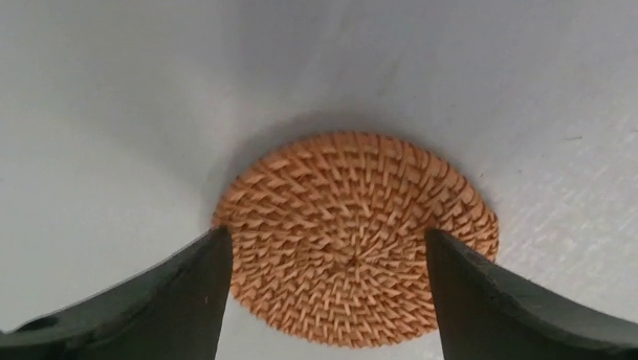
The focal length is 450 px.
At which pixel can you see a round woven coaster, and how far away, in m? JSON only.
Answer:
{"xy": [354, 238], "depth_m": 0.154}

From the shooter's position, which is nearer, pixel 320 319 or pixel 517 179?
pixel 517 179

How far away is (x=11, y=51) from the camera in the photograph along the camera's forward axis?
13.3cm

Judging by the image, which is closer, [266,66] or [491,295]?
[491,295]

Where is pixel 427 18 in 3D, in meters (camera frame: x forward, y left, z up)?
(0.118, -0.029, 0.043)

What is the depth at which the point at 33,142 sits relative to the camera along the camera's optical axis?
5.91 inches

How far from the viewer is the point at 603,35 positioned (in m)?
0.117

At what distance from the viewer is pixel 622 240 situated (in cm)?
15.5

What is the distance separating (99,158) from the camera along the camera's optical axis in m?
0.152

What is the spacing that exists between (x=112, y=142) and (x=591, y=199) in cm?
15.9

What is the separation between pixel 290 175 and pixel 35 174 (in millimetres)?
90

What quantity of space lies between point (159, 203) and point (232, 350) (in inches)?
3.35

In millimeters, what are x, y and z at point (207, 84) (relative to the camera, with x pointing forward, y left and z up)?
(134, 33, 28)

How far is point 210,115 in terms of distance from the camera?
139 millimetres

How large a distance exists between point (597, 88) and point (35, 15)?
159mm

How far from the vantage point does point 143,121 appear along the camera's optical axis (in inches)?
5.61

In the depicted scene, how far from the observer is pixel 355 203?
0.147 metres

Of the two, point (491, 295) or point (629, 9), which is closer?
point (491, 295)
